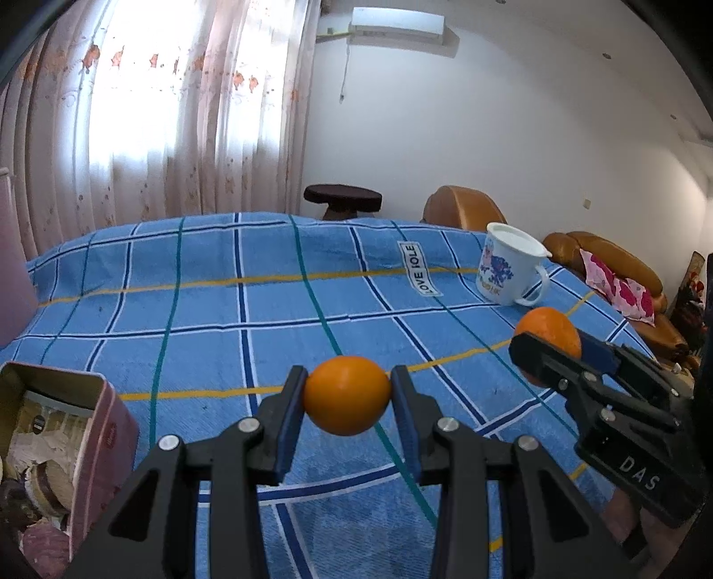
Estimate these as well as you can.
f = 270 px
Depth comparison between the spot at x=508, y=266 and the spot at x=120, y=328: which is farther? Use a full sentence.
Comparing the spot at x=120, y=328 and the spot at x=508, y=266, the more distant object is the spot at x=508, y=266.

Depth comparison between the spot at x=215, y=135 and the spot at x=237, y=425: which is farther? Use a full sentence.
Comparing the spot at x=237, y=425 and the spot at x=215, y=135, the more distant object is the spot at x=215, y=135.

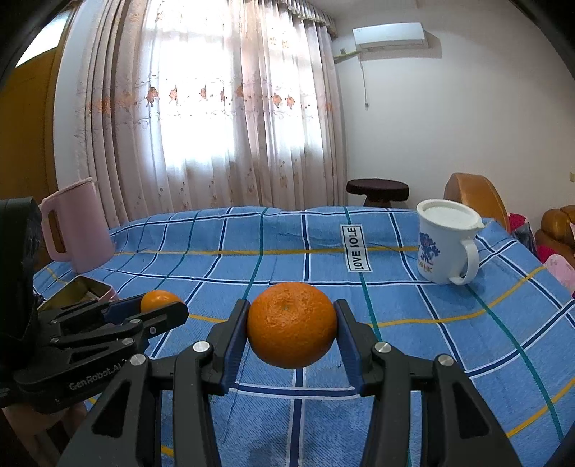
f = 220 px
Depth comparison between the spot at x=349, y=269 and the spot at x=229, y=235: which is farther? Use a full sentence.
Comparing the spot at x=229, y=235 and the spot at x=349, y=269, the more distant object is the spot at x=229, y=235.

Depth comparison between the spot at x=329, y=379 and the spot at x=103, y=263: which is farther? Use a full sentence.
Comparing the spot at x=103, y=263 and the spot at x=329, y=379, the more distant object is the spot at x=103, y=263.

